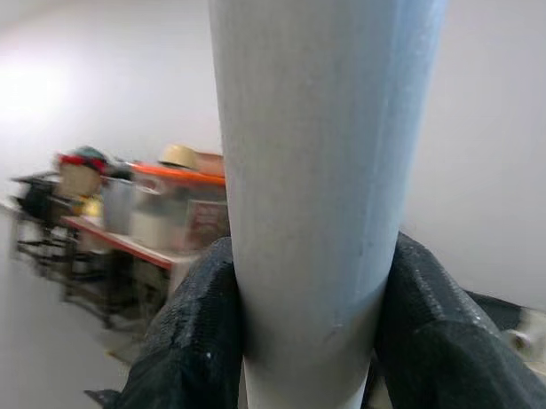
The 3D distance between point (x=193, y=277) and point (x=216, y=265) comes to 0.5cm.
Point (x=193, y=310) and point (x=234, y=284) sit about 1.1cm from each other.
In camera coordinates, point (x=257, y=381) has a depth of 8.5cm.
